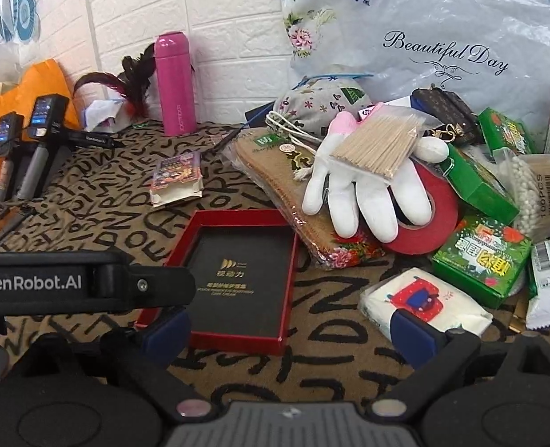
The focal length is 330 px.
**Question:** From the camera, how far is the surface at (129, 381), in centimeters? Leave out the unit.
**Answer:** 6.7

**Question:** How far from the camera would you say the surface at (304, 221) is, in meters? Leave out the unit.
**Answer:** 0.256

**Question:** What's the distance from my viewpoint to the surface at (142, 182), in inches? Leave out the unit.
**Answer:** 16.3

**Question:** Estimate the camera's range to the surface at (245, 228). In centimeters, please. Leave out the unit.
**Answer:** 30.1

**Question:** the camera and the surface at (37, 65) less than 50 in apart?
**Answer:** yes

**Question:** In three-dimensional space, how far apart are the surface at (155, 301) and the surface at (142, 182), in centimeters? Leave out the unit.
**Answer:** 33.2

